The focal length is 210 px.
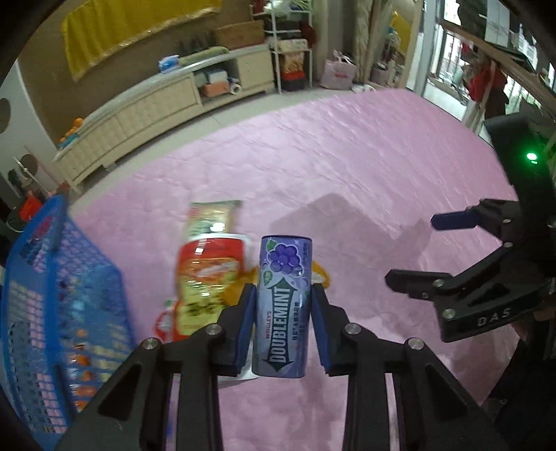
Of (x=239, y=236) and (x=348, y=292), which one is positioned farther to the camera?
(x=239, y=236)

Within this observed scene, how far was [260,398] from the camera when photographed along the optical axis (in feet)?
0.445

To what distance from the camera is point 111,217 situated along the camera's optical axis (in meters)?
0.257

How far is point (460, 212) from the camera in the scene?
15.7 cm

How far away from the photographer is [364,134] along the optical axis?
1.034 feet

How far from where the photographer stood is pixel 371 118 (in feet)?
1.143

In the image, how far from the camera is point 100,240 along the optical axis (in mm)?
234

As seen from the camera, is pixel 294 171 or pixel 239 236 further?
pixel 294 171

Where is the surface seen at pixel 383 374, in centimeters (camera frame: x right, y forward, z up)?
(3.2, 5.0, -4.4)

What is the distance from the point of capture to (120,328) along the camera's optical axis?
0.153m

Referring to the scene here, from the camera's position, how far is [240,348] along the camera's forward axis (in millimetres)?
70

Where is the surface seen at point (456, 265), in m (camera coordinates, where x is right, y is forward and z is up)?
(0.201, 0.181, -0.038)

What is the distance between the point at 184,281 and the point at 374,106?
0.481m

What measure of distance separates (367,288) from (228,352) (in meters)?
0.153

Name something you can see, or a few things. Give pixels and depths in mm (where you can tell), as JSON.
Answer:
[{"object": "purple Doublemint gum box", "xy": [282, 305], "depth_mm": 100}, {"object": "blue mesh basket", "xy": [45, 298]}, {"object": "red snack pack", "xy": [205, 277], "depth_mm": 176}, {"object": "green-beige packet", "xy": [212, 218], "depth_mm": 219}]

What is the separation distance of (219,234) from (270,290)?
0.393 ft

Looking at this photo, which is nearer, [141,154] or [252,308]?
[252,308]

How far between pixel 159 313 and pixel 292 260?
0.161m
